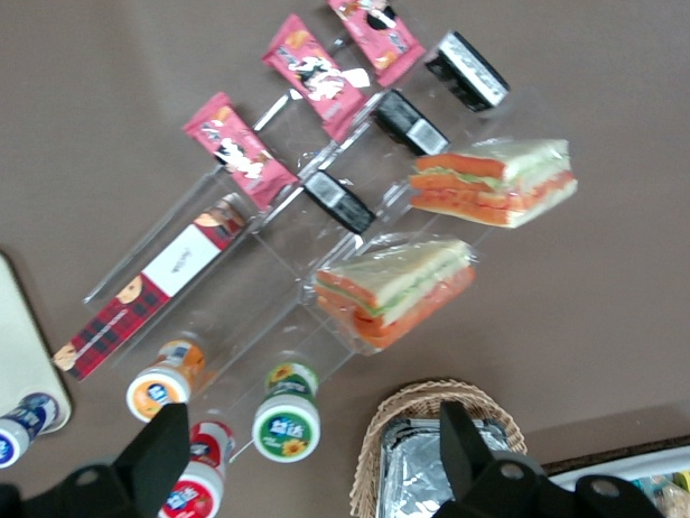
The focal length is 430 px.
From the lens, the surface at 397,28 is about forty-four centimetres away.
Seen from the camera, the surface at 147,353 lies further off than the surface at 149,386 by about seventeen centimetres.
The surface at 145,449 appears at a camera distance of eleven centimetres.
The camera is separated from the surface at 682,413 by sixty-four centimetres.
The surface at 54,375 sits fifty-seven centimetres from the camera.
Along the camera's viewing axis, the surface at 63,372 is fifty-eight centimetres out.
